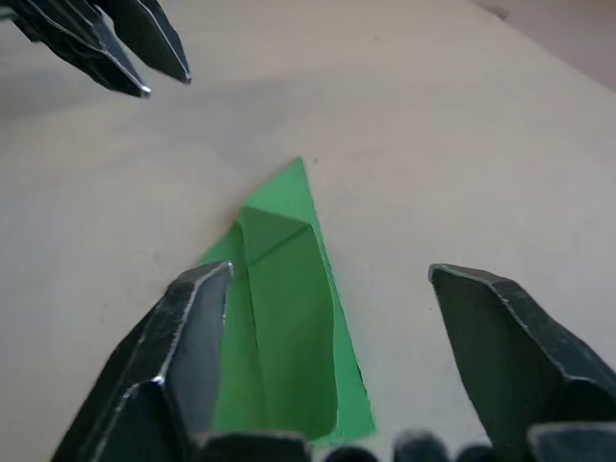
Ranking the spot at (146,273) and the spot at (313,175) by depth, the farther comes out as the spot at (313,175).
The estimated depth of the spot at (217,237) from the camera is one hundred eighty-seven millimetres.
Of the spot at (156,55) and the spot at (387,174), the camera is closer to the spot at (156,55).
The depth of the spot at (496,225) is one hundred eighty-one millimetres.
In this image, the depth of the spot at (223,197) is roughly two hundred two millimetres.
